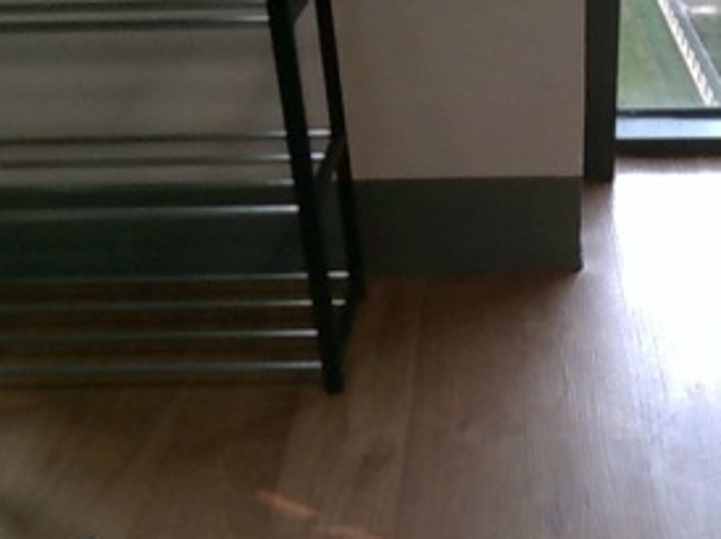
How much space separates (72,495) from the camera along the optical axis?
936 millimetres

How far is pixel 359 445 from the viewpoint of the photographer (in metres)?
0.960

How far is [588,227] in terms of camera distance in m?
1.313

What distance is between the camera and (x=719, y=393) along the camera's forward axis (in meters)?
0.967

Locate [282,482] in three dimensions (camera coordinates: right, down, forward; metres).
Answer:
(-0.066, 0.186, 0.921)

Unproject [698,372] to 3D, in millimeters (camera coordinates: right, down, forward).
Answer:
(335, 101, 1003)

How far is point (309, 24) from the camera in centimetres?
112.0

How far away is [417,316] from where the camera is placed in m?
1.160

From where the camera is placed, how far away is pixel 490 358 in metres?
1.065

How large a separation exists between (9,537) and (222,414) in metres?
0.221

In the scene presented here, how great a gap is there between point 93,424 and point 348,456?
0.254m

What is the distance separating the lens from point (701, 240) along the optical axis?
4.104ft

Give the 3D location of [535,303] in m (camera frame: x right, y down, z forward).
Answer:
(0.195, 0.038, 1.157)

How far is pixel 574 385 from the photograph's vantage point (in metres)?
1.008

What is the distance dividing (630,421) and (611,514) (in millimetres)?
130
